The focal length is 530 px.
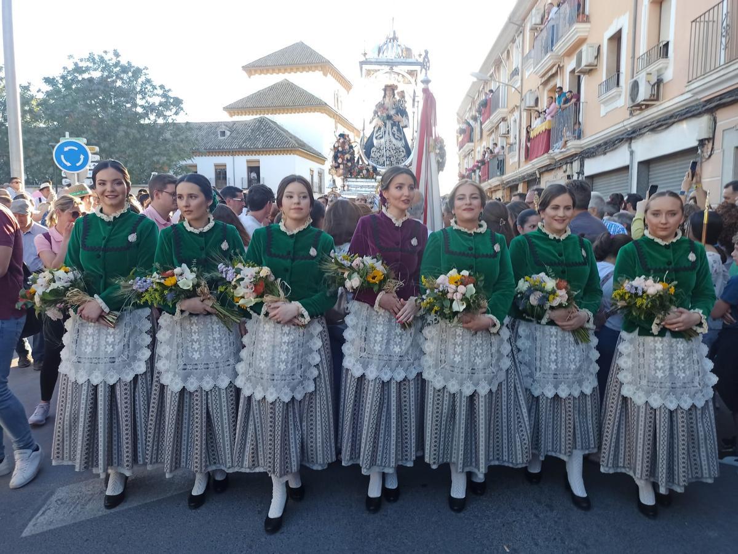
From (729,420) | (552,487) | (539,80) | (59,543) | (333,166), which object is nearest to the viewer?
(59,543)

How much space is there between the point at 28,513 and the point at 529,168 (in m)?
21.1

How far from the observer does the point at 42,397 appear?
469 centimetres

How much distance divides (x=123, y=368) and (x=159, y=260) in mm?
692

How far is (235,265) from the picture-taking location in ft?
9.96

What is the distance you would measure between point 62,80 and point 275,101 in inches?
805

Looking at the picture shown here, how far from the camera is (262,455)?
319 centimetres

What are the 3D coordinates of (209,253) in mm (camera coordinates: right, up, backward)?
(-1002, 151, -3355)

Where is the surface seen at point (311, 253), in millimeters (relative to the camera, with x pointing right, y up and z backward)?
(-354, 148, -3289)

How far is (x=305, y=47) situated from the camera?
50781 millimetres

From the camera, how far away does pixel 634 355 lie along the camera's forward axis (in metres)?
3.21

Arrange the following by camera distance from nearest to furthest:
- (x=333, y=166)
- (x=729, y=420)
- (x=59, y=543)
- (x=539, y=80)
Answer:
(x=59, y=543)
(x=729, y=420)
(x=333, y=166)
(x=539, y=80)

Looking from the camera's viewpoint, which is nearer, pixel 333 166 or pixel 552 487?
pixel 552 487

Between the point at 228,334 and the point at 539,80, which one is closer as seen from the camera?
the point at 228,334

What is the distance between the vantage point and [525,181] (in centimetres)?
2316

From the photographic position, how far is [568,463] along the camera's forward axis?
11.3ft

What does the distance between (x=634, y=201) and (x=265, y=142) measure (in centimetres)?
3905

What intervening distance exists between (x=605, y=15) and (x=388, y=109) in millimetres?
7037

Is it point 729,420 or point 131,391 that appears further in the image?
point 729,420

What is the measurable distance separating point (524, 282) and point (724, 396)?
1937mm

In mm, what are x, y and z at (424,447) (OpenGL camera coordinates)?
(356, -1091, -3420)

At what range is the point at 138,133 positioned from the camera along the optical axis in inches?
1195

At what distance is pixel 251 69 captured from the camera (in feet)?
166
